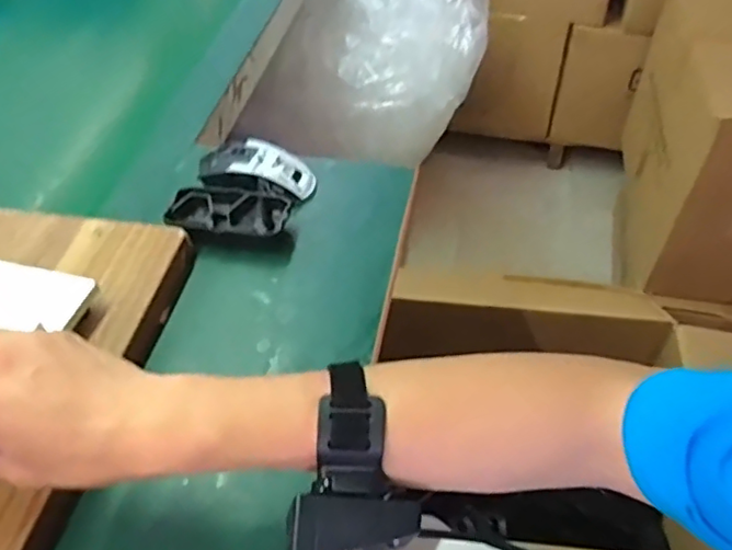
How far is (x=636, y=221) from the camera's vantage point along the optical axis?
136.6cm

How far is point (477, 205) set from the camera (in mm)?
1973

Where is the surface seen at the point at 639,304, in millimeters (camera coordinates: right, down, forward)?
(456, 48, 1055)

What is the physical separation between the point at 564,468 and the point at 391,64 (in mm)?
946

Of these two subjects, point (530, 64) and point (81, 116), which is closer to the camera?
point (81, 116)

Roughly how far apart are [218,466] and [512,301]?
0.749 m

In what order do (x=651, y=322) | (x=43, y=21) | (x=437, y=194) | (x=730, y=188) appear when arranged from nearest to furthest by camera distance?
(x=651, y=322)
(x=730, y=188)
(x=43, y=21)
(x=437, y=194)

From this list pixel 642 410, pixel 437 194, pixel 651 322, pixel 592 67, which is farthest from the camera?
pixel 437 194

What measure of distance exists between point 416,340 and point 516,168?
3.313 ft

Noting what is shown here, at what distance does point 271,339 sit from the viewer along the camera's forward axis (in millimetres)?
539

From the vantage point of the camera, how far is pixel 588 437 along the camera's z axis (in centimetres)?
36.7

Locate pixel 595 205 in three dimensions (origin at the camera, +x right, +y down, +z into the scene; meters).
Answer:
(0.659, -0.199, 1.821)

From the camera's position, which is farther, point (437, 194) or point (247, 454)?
point (437, 194)

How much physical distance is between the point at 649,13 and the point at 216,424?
1.486m

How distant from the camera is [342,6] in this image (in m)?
1.230

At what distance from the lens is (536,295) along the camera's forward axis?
1045 millimetres

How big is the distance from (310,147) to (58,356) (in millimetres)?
937

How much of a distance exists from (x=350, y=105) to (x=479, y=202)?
865mm

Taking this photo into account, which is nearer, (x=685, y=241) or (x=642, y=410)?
(x=642, y=410)

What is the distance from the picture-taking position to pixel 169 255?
564mm

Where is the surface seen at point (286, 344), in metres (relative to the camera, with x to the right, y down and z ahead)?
(-0.065, 0.058, 0.536)

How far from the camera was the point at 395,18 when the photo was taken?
1204mm

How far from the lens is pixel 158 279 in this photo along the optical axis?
54.6 cm
